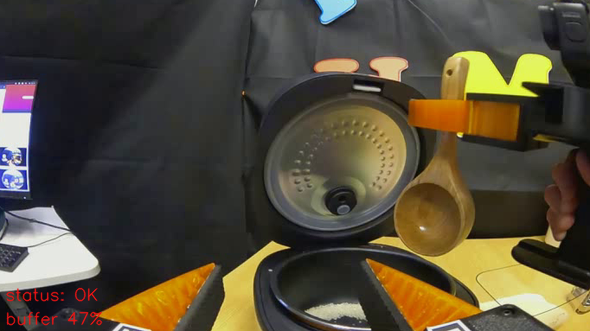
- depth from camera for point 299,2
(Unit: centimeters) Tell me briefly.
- Point 299,2 appears at a camera distance of 91.0 centimeters.
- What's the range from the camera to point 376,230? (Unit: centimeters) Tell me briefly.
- The camera is separated from point 376,230 by 35.5 centimeters.
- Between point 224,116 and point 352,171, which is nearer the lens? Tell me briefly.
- Of the two, point 352,171 and point 224,116, the one nearest the camera is point 352,171.
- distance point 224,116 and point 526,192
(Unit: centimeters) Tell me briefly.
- In the real scene, point 224,116 and point 526,192 are separated by 101.7 centimeters, point to point.
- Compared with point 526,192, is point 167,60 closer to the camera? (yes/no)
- no
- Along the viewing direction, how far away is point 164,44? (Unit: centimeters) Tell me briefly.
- Along the camera's viewing axis, point 164,44 is 74.8 centimeters out.
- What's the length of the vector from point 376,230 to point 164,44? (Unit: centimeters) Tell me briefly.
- Straight-line distance, point 376,230 to point 164,44: 86.3 centimeters.
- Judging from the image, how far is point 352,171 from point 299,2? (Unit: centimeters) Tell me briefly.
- The distance from point 352,171 to point 299,2 is 95.0 centimeters.
